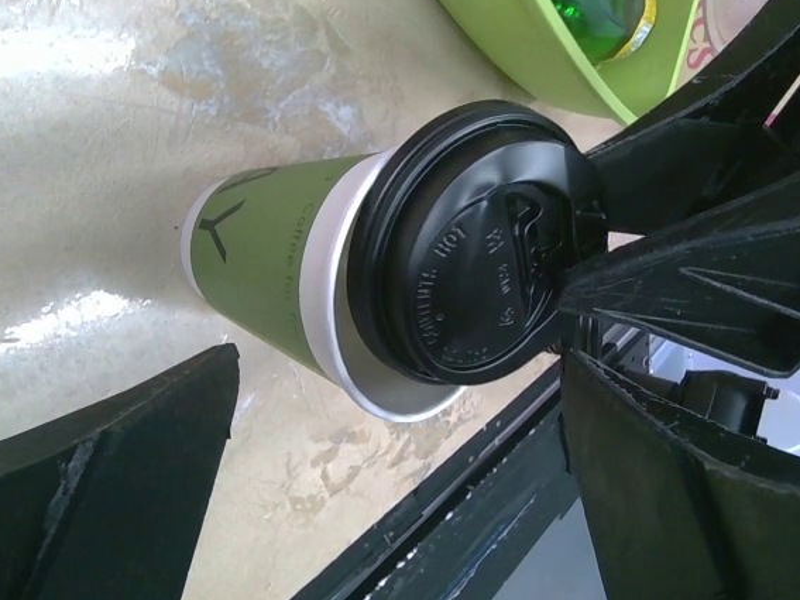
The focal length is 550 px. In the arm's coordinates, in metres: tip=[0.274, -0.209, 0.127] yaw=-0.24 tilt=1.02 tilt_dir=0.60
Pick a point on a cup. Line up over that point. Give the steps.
Cup: pixel (270, 257)
Going straight down, the gripper lands at: (396, 359)
Error right in the image ≈ -0.014 m
Error up in the image ≈ 0.024 m
Image right, in the arm's axes = (cos(yaw), sin(yaw)) = (cos(-0.24), sin(-0.24)) = (0.971, -0.238)
Image up, in the arm's axes = (-sin(yaw), cos(yaw)) = (0.238, 0.971)
Move = error right · image right + error up · image up = -0.014 · (0.971, -0.238) + 0.024 · (0.238, 0.971) = (-0.008, 0.027) m
Goal = tip + move = (0.274, -0.209) + (-0.008, 0.027) = (0.266, -0.182) m
Length of the move = √((-0.008)² + 0.027²) = 0.028 m
Lined up to begin with (within 0.02 m)? 0.028 ≥ 0.02, so no
